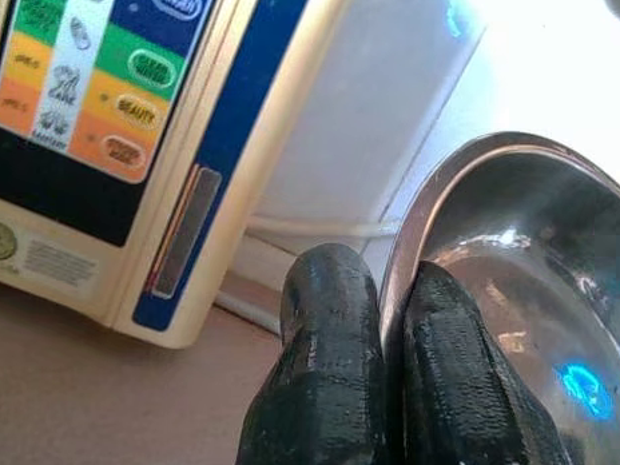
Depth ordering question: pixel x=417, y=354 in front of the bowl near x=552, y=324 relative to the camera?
Yes
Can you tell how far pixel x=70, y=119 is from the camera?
Seen from the camera, pixel x=70, y=119 lies at a depth of 23.4 cm.
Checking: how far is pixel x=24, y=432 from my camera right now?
Relative to the camera, pixel x=24, y=432 sits at a depth of 22.5 cm.
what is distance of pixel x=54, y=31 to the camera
The z-distance from the camera to pixel x=54, y=31 is 22.2 cm.
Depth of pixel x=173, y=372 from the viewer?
The photo places pixel x=173, y=372 at a depth of 30.0 cm.
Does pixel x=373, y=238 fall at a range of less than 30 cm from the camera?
No
